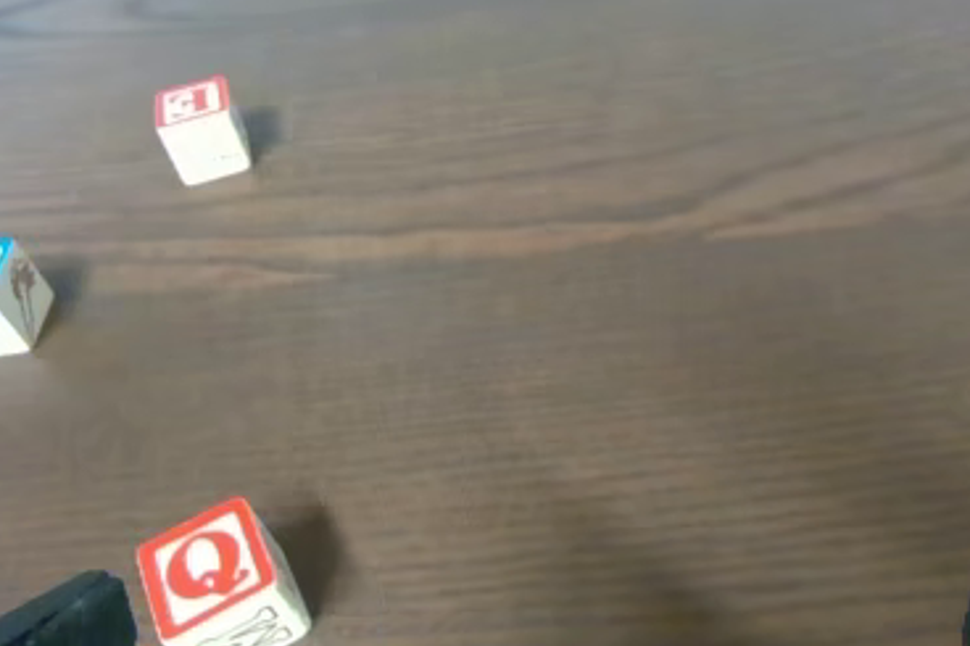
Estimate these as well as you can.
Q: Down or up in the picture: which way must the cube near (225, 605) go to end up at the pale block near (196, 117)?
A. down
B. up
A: B
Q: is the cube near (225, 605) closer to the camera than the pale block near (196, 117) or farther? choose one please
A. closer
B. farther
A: A
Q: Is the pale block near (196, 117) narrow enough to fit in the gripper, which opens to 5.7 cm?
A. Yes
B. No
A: A
